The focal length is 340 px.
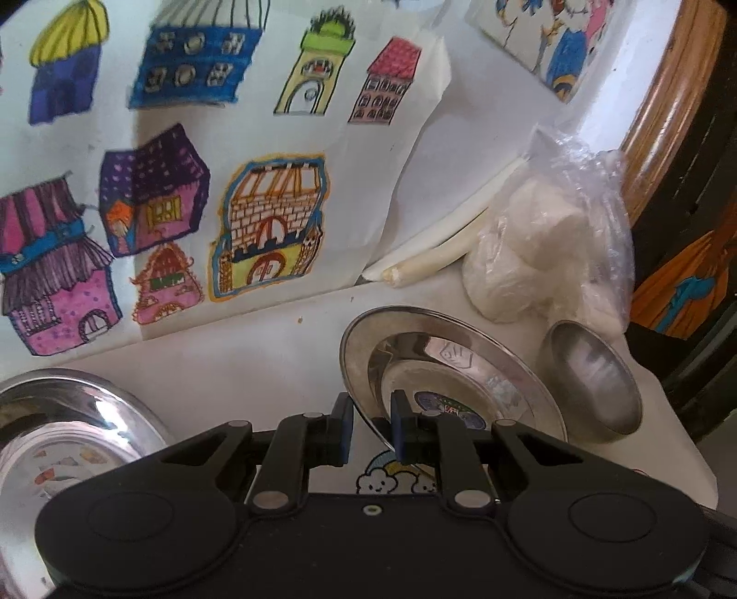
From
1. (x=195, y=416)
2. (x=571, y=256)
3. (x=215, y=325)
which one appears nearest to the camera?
(x=195, y=416)

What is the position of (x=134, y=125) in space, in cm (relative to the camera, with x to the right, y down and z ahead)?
(-10.6, -8.6, 10.8)

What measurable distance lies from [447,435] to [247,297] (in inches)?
7.40

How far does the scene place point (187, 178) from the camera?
0.149 metres

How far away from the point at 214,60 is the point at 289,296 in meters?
0.180

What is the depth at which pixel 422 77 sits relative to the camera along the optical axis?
18.6 centimetres

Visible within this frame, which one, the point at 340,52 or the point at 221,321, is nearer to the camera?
the point at 340,52

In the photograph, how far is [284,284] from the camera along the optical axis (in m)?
0.249

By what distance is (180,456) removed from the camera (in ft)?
0.238

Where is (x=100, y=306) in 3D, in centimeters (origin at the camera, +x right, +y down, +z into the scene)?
(-16.1, -0.7, 15.8)

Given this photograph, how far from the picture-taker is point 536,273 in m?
0.299

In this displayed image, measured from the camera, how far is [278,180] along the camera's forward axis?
189 millimetres

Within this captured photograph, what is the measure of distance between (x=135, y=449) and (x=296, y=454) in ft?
0.360

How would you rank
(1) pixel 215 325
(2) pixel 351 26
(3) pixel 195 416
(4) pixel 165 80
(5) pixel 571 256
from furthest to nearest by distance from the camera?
(5) pixel 571 256, (1) pixel 215 325, (3) pixel 195 416, (2) pixel 351 26, (4) pixel 165 80

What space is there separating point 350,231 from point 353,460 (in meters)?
0.165

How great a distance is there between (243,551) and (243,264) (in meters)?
0.194

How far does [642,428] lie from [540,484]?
0.387 m

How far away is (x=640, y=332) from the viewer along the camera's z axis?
772mm

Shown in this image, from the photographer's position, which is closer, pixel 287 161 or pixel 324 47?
pixel 324 47

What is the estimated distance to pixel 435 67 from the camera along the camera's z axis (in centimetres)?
18.2

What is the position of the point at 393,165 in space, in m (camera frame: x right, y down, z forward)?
(0.016, -0.114, 0.239)

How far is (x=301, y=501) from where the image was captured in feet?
0.195

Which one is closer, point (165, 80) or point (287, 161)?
point (165, 80)
